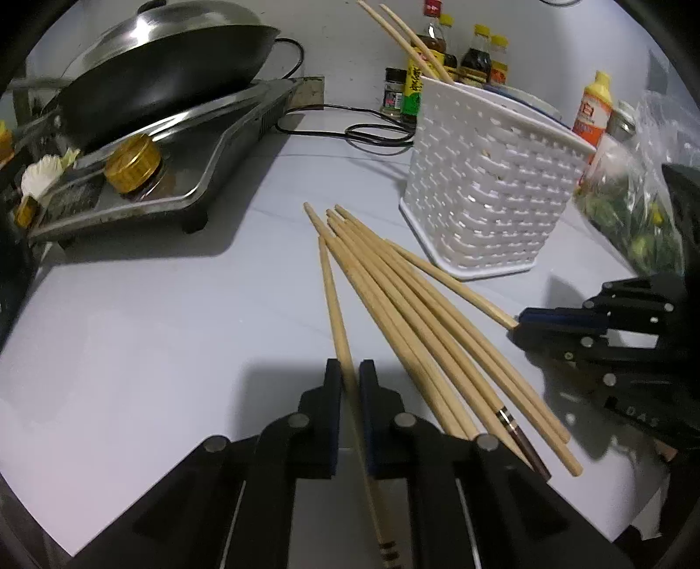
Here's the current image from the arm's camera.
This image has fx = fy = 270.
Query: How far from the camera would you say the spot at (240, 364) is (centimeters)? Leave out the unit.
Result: 13.1
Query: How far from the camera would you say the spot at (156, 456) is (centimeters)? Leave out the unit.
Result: 9.4
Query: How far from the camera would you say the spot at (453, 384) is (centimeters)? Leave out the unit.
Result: 12.7
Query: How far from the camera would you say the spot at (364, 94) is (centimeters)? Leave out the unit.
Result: 44.0
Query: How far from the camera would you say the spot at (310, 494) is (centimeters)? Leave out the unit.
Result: 9.4
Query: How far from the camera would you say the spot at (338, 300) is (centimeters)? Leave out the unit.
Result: 15.9
